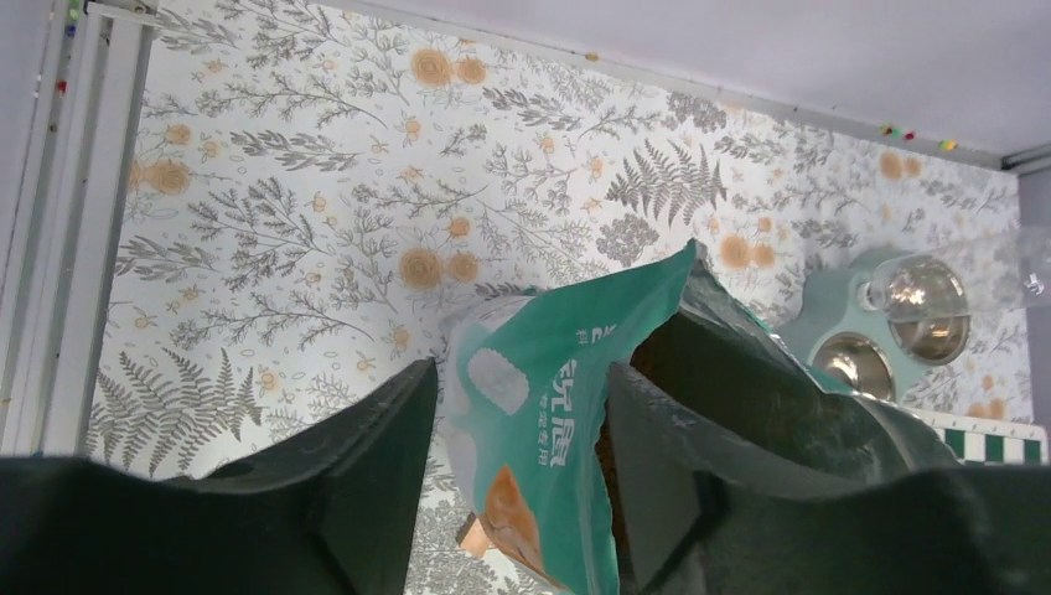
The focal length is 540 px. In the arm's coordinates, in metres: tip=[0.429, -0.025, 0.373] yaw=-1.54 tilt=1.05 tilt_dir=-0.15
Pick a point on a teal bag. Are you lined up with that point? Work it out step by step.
Teal bag: pixel (542, 424)
Where the gripper would land, going straight down: (402, 380)
Error right in the image: about 0.020 m
Error up in the image: about -0.019 m
Image right, in the arm's axes = (cos(yaw), sin(yaw)) = (cos(-1.54), sin(-1.54)) = (0.031, -1.000)
Image up, in the arm's axes = (-sin(yaw), cos(yaw)) = (1.000, 0.031)
Move = error right * image right + error up * image up = 0.020 * (0.031, -1.000) + (-0.019) * (1.000, 0.031) = (-0.018, -0.021) m
Target = tip + move = (0.429, -0.025) + (-0.018, -0.021) = (0.411, -0.046) m
Length of the move = sqrt((-0.018)^2 + (-0.021)^2) = 0.028 m
Lined up (within 0.02 m)? 0.028 >= 0.02, so no
